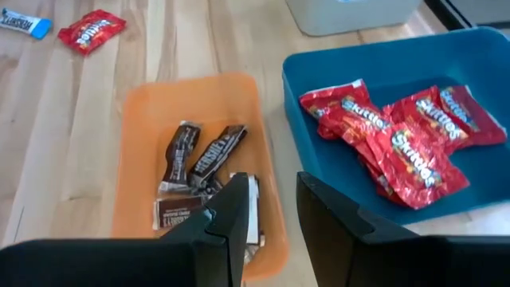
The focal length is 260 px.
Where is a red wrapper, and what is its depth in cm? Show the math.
Position in the image: (88, 34)
Endpoints: (68, 45), (113, 15)
Size in the image = √((113 − 68)² + (45 − 15)²) = 54 px
True size ≈ 8.0 cm
Depth = focal length × true size / size in the image = 260 × 8.0 / 54 = 38.5 cm
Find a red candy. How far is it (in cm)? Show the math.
Position in the image: (459, 104)
Endpoints: (455, 86), (488, 145)
Size in the image = √((488 − 455)² + (145 − 86)²) = 68 px
True size ≈ 8.1 cm
Depth = focal length × true size / size in the image = 260 × 8.1 / 68 = 31.0 cm
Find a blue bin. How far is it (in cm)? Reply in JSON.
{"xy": [460, 57], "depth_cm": 31.7}
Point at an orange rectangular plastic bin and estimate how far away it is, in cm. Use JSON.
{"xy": [213, 100], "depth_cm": 28.6}
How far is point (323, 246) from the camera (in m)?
0.08
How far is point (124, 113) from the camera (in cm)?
23.6
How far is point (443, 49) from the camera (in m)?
0.30
